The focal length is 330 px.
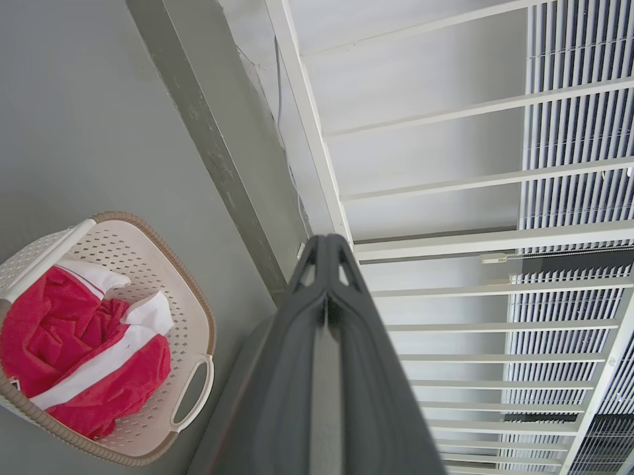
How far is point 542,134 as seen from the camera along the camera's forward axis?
0.729 metres

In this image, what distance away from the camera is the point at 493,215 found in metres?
1.040

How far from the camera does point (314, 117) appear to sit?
77.5 cm

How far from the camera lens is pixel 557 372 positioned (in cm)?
124.9

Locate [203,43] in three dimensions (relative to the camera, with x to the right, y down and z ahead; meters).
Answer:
(-0.247, -0.425, 0.677)

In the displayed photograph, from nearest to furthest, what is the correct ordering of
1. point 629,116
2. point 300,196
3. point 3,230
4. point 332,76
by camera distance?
point 3,230 < point 629,116 < point 332,76 < point 300,196

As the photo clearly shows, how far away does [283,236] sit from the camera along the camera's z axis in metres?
0.975

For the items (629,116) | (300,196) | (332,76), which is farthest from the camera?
(300,196)

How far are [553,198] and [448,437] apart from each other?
1341mm

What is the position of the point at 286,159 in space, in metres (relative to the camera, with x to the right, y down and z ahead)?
(-0.101, -0.261, 1.059)

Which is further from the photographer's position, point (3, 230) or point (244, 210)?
point (244, 210)

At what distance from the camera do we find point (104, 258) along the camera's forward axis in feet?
1.424

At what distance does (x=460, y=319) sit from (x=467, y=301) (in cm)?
10.3

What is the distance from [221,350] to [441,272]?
0.862 metres

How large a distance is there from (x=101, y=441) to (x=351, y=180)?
3.083ft

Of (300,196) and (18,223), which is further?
(300,196)

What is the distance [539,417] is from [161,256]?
1.707 metres

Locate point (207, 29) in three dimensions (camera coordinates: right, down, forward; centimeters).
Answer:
(-24.6, -47.0, 69.7)

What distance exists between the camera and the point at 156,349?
17.17 inches

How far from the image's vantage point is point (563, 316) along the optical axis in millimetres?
1094

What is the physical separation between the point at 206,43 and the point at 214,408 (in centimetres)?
79.3

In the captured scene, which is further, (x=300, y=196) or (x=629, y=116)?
(x=300, y=196)

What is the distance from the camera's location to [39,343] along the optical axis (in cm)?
35.0
